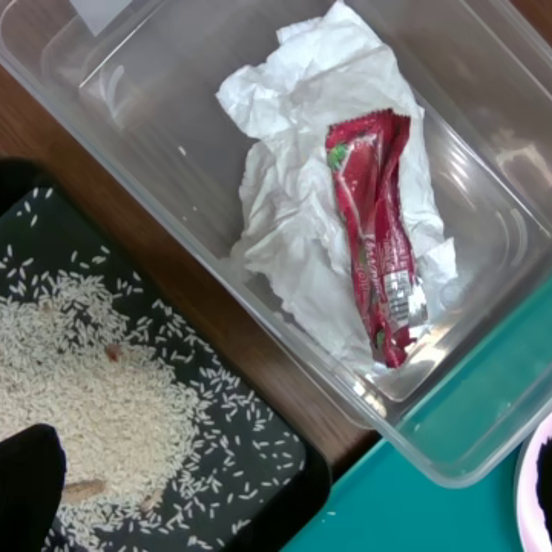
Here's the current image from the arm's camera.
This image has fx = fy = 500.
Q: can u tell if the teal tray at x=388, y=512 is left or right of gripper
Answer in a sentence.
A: With the gripper as reference, the teal tray sits to the right.
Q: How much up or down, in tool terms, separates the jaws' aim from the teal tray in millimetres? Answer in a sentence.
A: The TCP, moving up or down in the tool frame to center on the teal tray, needs to go 214mm down.
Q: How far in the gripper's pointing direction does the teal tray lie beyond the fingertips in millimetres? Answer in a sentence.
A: Looking down the gripper's axis, the fingertips are behind the teal tray by 158mm.
